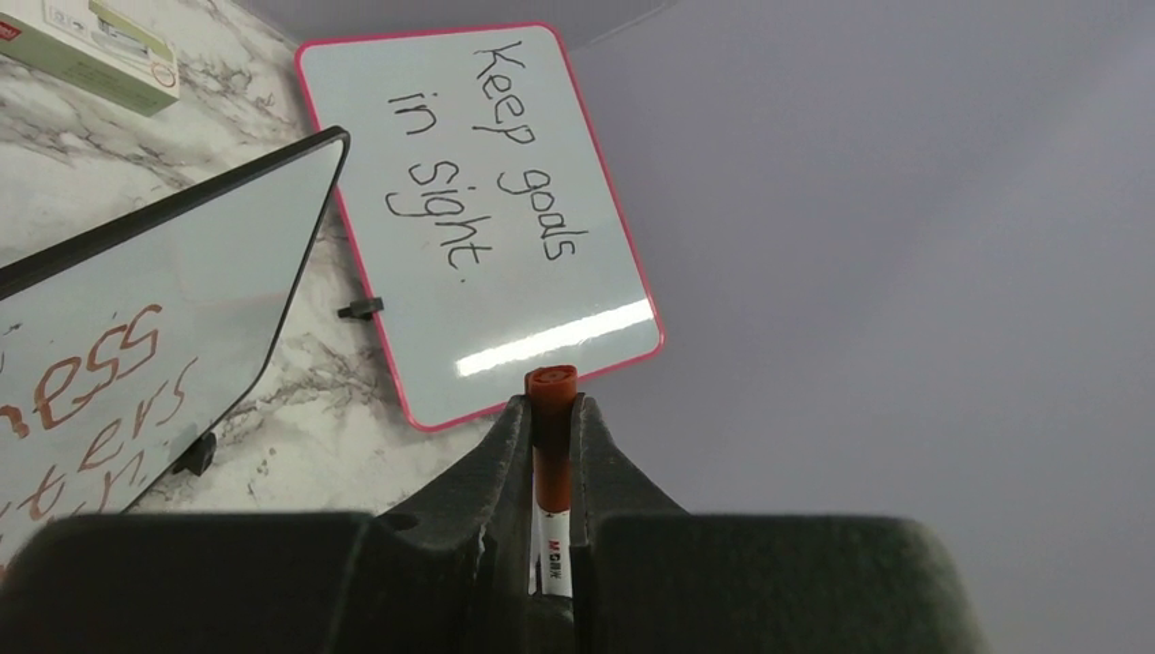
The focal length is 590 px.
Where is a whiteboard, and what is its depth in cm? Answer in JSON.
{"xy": [491, 244], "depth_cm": 62.4}
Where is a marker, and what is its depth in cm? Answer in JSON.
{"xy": [550, 382], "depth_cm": 13.5}
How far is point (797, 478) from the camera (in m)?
0.722
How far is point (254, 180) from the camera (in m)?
0.240
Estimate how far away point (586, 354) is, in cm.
63.9
